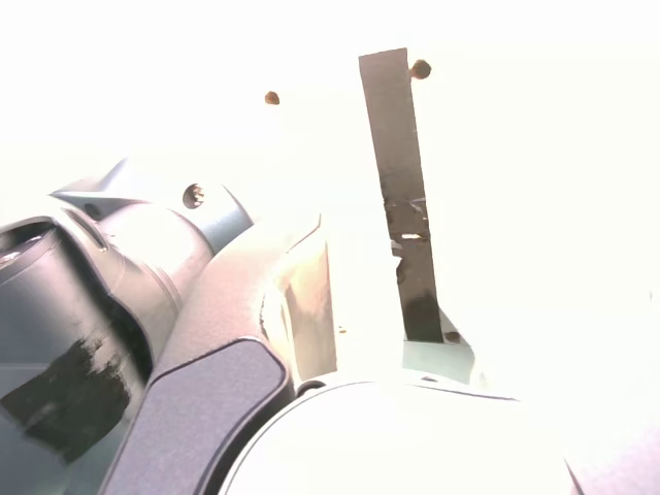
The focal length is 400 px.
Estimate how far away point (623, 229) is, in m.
0.16
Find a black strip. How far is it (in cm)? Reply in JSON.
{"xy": [402, 197], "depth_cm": 18.2}
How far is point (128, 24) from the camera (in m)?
0.18
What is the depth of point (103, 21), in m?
0.18
